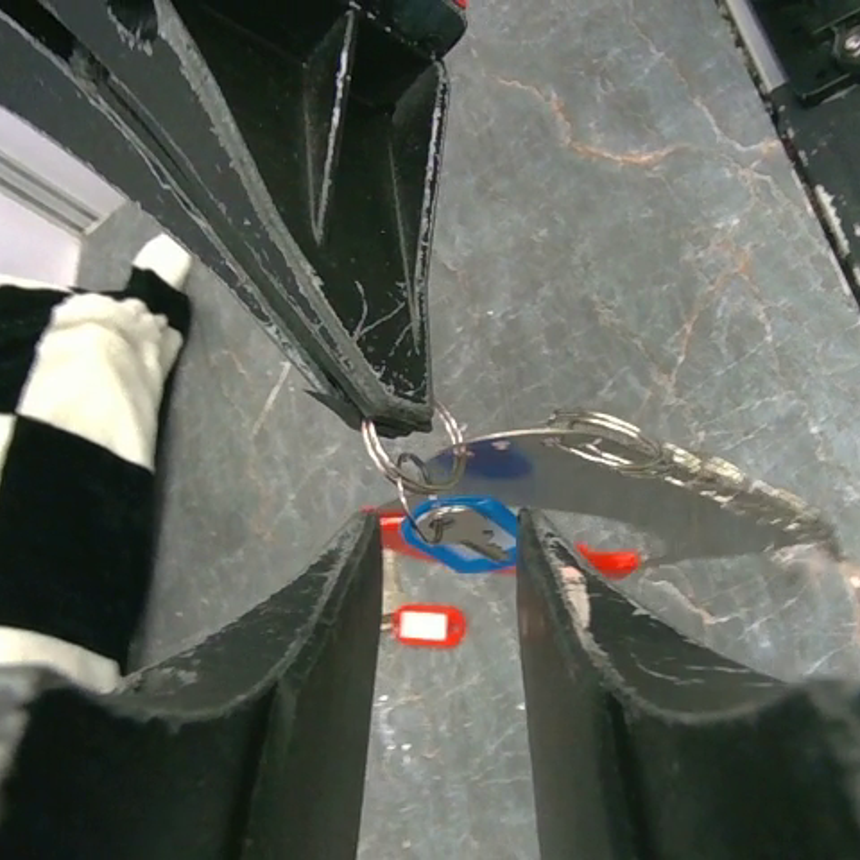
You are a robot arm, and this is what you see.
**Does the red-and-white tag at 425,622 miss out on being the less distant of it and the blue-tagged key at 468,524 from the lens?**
yes

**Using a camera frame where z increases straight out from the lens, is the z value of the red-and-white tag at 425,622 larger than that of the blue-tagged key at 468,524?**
yes

